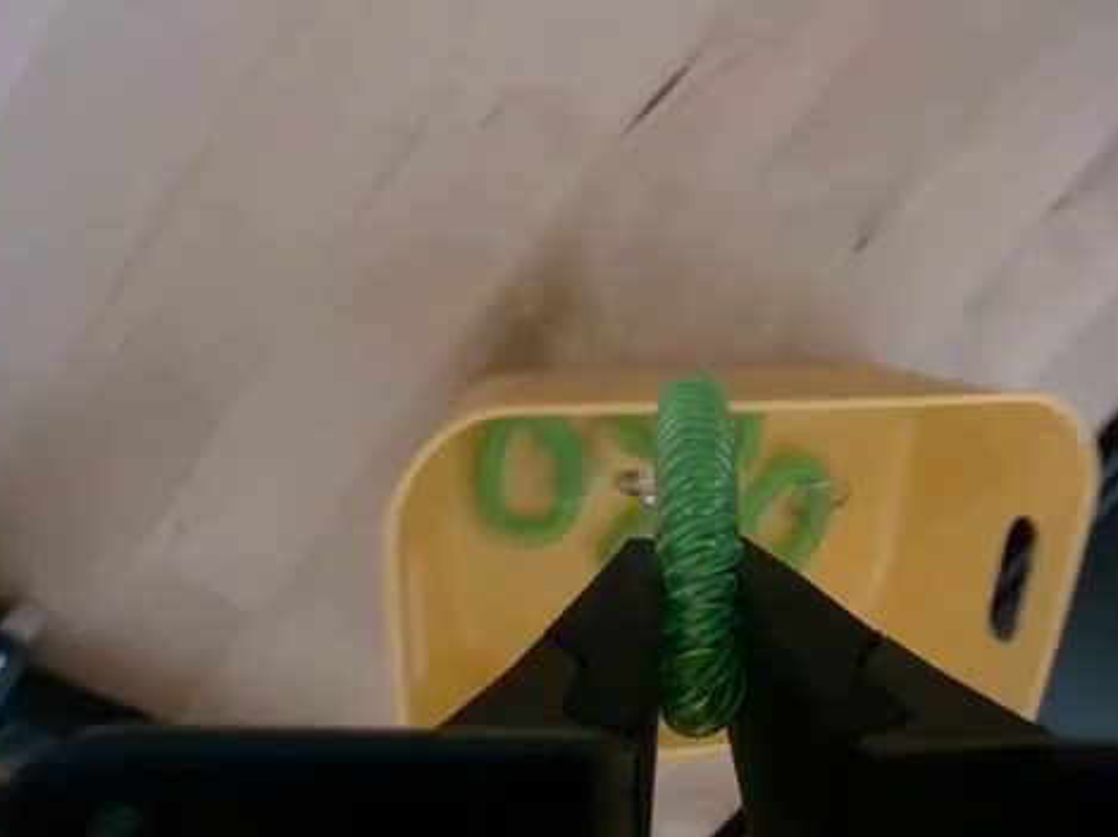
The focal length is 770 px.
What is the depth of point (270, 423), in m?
0.257
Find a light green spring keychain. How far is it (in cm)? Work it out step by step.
Location: (699, 480)
Opposite edges: (671, 383), (704, 737)
Apparent size = √((704 - 671)² + (737 - 383)²) = 356 px
True size ≈ 4.6 cm
Distance = focal length · true size / apparent size = 770 · 4.6 / 356 = 9.9 cm
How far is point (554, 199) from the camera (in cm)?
24.7
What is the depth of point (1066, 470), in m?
0.227
